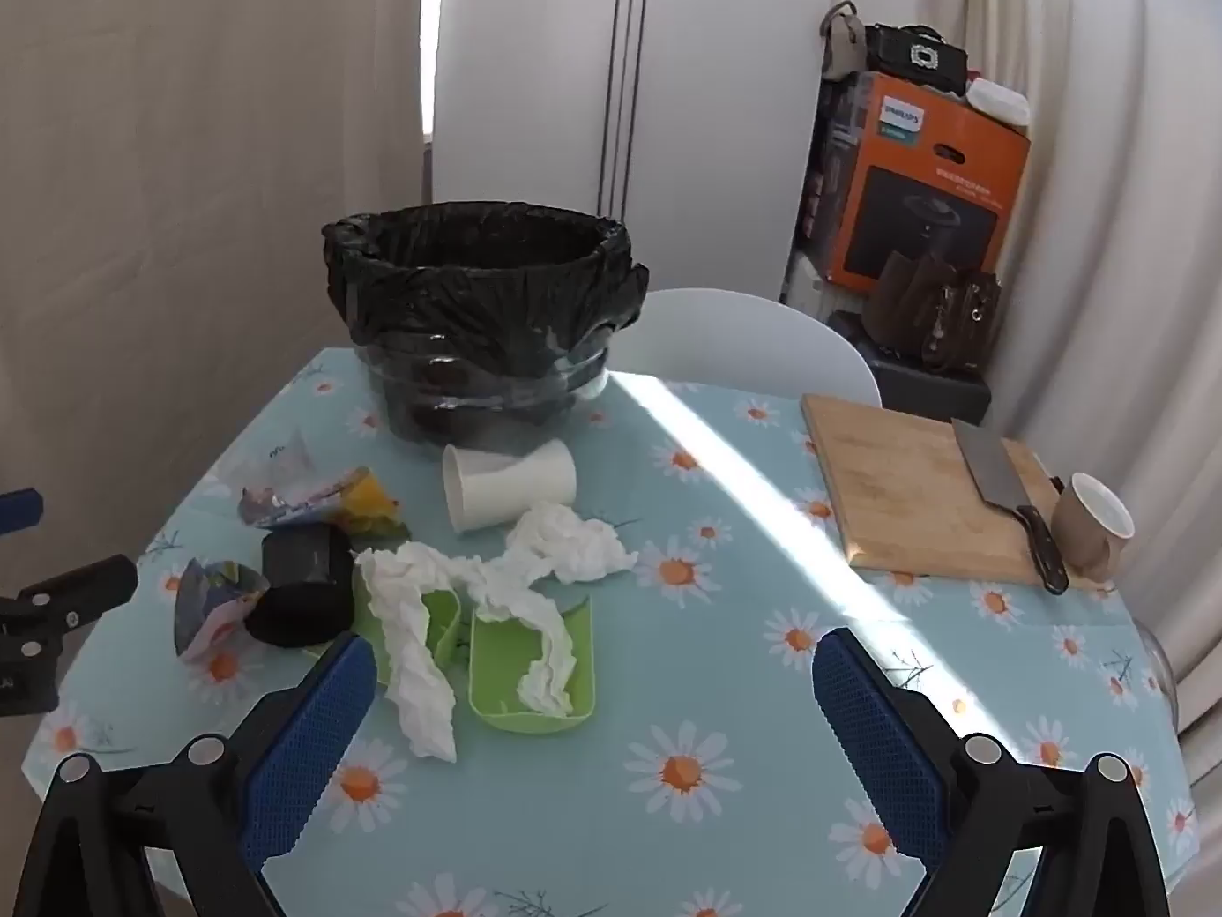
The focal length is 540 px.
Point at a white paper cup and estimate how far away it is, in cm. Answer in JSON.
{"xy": [488, 488], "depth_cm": 36.7}
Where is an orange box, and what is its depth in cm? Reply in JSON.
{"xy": [920, 174], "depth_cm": 87.1}
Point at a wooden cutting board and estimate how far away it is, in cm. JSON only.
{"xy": [909, 508], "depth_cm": 44.3}
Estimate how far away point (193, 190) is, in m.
0.50
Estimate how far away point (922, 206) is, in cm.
92.1
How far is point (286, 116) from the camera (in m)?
0.63
